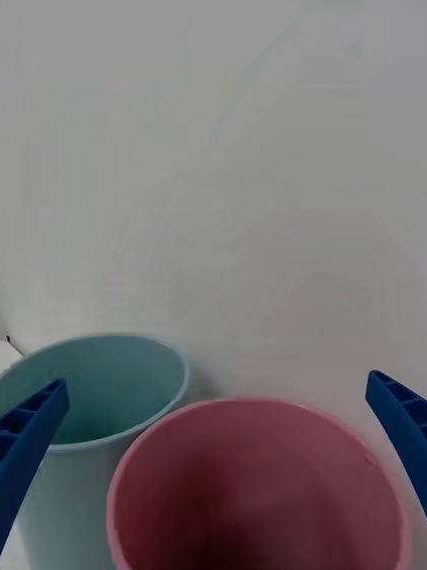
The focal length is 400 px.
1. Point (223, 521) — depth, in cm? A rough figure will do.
32 centimeters
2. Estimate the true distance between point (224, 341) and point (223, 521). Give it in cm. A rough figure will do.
14 centimeters
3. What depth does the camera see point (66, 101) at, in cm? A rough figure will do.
43 centimeters
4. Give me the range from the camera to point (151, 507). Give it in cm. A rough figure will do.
27 centimeters
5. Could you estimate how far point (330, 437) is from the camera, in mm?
274 millimeters
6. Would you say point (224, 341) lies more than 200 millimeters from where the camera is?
yep
